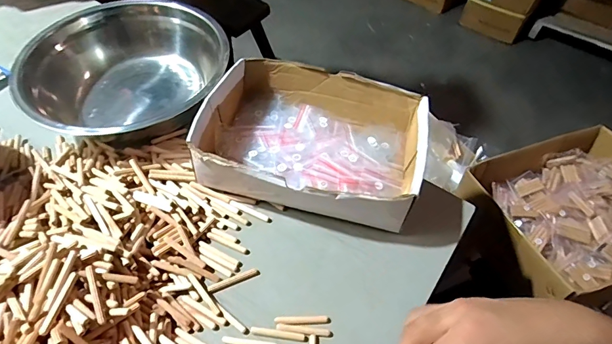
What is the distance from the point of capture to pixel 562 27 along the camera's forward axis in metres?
1.885

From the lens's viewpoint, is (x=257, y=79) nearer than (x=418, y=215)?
No

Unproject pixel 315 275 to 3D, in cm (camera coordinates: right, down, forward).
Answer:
(1.0, 10.6, 38.5)

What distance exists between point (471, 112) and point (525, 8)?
0.640m

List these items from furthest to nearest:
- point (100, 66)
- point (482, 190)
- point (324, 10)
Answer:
point (324, 10)
point (482, 190)
point (100, 66)

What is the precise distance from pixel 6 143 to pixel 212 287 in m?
0.327

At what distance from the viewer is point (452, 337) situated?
0.272 meters

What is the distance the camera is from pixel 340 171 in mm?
436

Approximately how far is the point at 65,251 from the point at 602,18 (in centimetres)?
238.1

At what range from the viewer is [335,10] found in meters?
2.033

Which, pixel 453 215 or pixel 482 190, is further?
pixel 482 190

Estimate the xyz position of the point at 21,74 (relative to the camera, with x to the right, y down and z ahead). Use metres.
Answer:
(-0.326, -0.112, 0.433)

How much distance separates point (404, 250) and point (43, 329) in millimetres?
328

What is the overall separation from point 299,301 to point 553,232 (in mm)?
496

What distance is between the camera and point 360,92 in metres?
0.485

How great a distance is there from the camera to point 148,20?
0.491 metres

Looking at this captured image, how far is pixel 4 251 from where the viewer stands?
0.343 m

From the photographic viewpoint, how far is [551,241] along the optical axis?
0.624 m

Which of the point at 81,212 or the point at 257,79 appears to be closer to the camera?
the point at 81,212

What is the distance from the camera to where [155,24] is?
0.497 metres

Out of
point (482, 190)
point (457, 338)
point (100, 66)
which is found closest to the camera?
point (457, 338)

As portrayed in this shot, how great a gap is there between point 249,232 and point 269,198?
4.6 cm

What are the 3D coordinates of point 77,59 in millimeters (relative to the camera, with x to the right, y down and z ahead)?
(-285, -140, 470)
